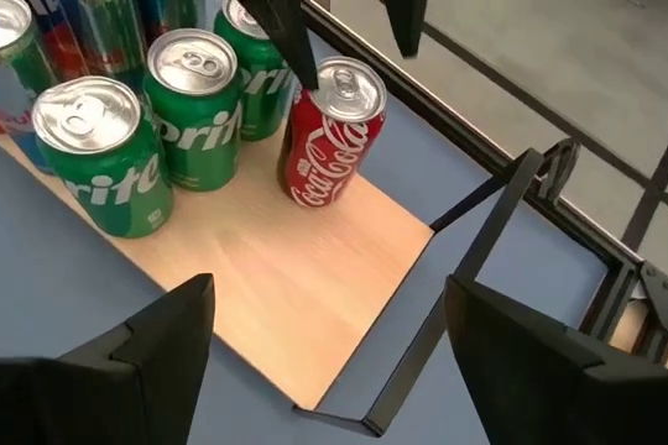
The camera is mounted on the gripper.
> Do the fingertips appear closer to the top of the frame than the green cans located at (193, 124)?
no
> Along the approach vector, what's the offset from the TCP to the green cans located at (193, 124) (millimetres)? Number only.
170
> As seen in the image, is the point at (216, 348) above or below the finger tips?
below
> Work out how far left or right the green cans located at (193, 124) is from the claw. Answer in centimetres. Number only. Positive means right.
-7.8
